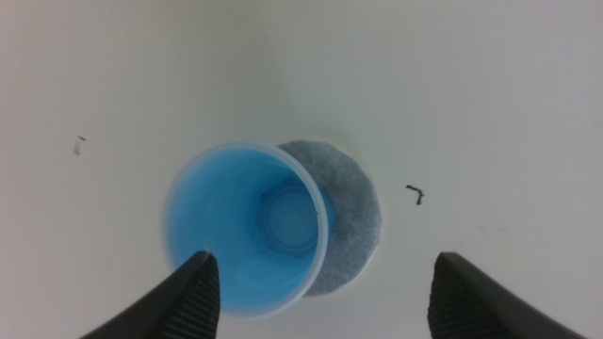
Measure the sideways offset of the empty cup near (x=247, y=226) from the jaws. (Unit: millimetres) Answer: 39 millimetres left, more or less.
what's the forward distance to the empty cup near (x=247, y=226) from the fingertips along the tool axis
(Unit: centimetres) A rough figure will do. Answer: Something like 12 centimetres.
